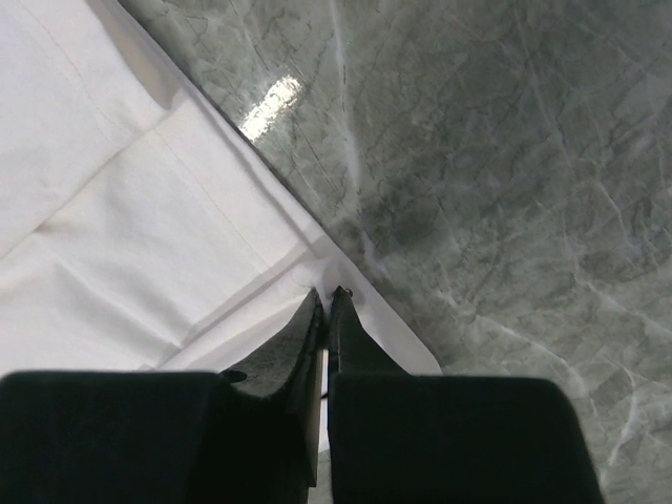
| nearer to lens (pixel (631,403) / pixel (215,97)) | pixel (215,97) |
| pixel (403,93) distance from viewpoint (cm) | 12.2 |
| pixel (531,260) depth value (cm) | 14.6 |
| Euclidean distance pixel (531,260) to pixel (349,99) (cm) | 8.4 |
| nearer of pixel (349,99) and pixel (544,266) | pixel (349,99) |
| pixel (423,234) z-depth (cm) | 14.7 |
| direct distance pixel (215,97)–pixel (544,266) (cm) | 12.5 |
